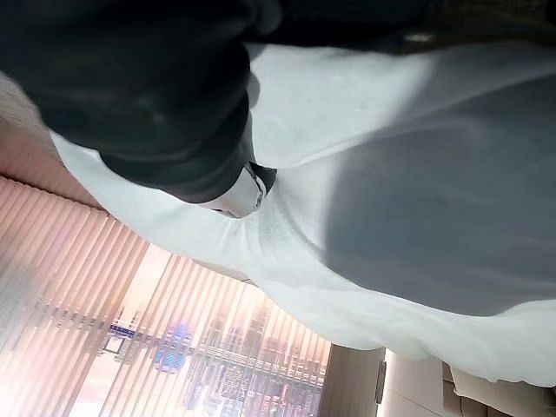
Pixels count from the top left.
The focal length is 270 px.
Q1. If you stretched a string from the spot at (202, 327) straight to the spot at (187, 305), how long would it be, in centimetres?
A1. Roughly 14.7 centimetres

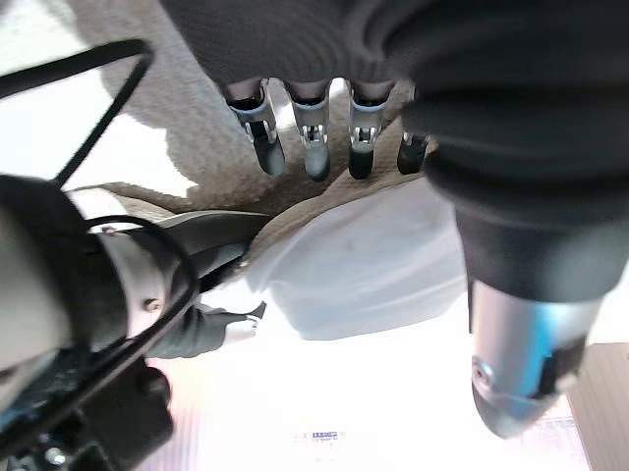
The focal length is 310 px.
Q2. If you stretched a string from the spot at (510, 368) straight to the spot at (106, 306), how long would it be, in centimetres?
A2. Roughly 13.3 centimetres

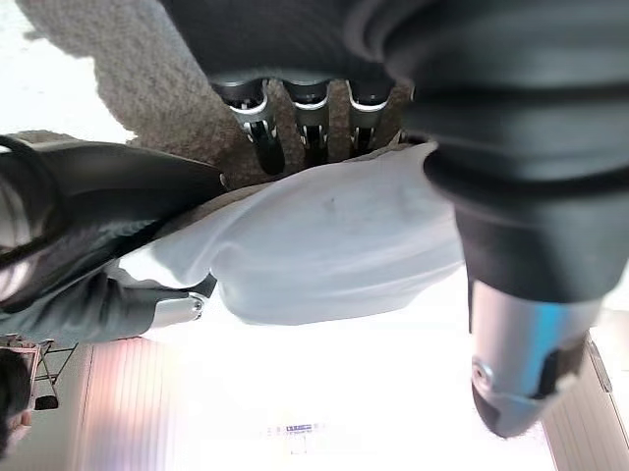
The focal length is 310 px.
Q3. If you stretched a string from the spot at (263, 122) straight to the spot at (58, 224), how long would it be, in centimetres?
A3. Roughly 9.3 centimetres

